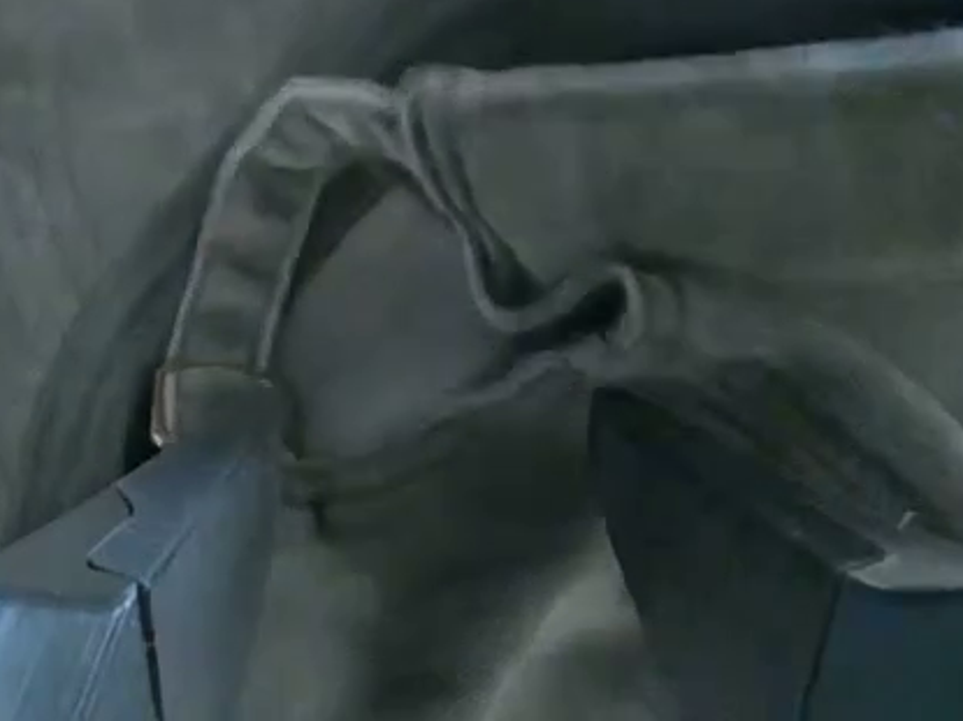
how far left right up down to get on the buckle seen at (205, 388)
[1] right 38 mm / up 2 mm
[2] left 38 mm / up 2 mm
2
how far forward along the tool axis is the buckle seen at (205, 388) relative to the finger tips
10 mm.
